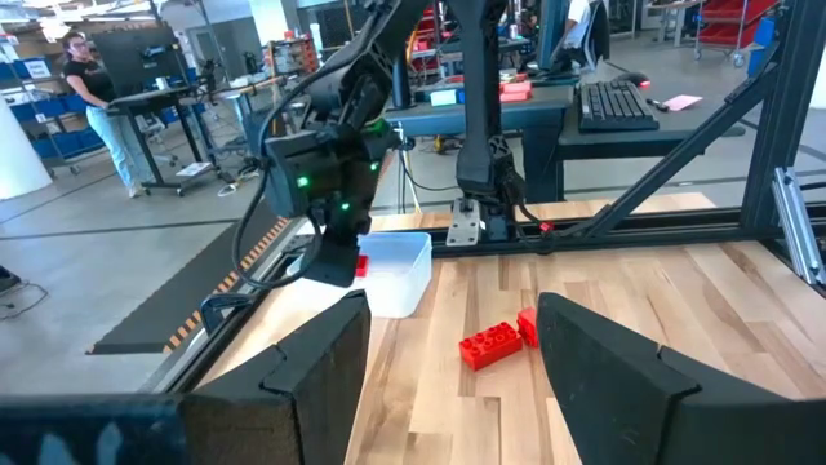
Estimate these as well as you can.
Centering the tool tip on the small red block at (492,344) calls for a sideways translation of 7.1 cm to the right.
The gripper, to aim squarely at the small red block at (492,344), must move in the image down.
